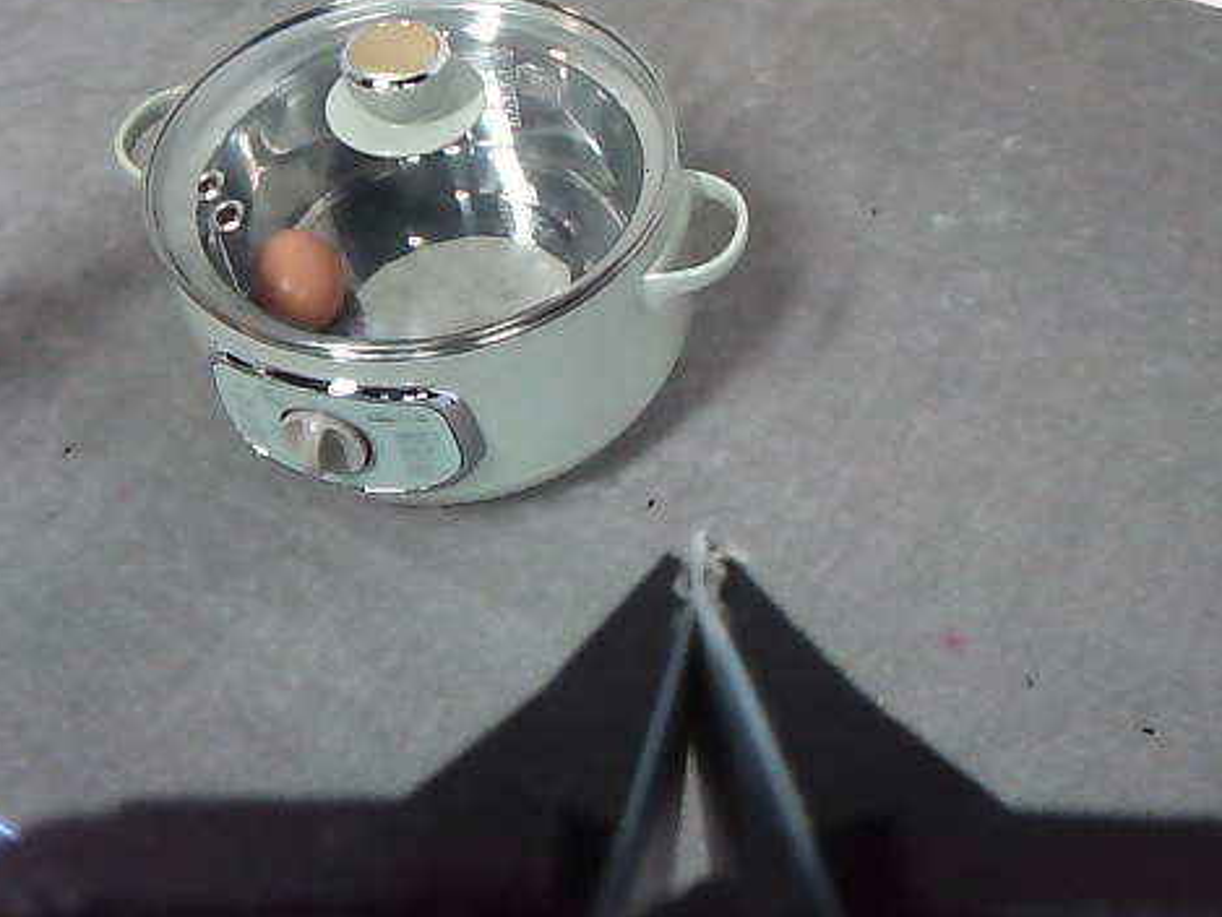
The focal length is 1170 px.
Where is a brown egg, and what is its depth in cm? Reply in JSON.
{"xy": [298, 274], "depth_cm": 56.1}
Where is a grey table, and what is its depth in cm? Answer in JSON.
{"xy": [1103, 306], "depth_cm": 64.9}
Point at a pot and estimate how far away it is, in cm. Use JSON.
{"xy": [441, 397], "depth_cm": 48.4}
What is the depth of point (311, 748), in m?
0.506
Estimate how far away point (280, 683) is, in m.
0.523
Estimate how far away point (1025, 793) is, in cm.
49.6
